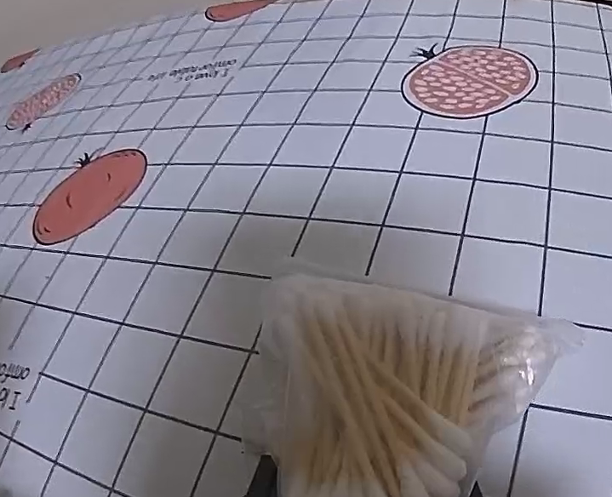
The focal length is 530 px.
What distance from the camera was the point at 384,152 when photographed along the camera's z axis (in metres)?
0.214

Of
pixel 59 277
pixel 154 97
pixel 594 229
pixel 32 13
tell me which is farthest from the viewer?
pixel 32 13

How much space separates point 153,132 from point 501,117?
179mm

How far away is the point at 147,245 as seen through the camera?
8.48 inches

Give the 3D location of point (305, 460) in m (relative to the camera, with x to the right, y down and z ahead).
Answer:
(-0.001, 0.043, 0.101)

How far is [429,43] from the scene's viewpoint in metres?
0.268

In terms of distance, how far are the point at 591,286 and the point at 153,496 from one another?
0.500 feet

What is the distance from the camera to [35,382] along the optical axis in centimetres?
18.5

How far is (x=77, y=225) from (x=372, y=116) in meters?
0.150

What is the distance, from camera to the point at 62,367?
18.6cm

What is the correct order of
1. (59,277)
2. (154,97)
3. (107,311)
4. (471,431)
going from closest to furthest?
1. (471,431)
2. (107,311)
3. (59,277)
4. (154,97)

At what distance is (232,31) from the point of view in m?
0.341

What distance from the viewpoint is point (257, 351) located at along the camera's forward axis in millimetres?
166

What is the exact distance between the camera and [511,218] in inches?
6.88

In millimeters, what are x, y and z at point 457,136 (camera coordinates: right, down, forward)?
(62, -48, 210)

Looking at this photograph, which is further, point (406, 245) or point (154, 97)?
point (154, 97)

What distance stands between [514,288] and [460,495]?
85 millimetres

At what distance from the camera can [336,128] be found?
233mm

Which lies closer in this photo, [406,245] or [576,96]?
[406,245]

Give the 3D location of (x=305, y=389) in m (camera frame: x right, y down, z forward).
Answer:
(0.000, 0.030, 0.110)

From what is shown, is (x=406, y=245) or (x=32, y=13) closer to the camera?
(x=406, y=245)

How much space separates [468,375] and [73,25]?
1.987 ft

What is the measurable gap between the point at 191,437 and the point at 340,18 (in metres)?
0.267
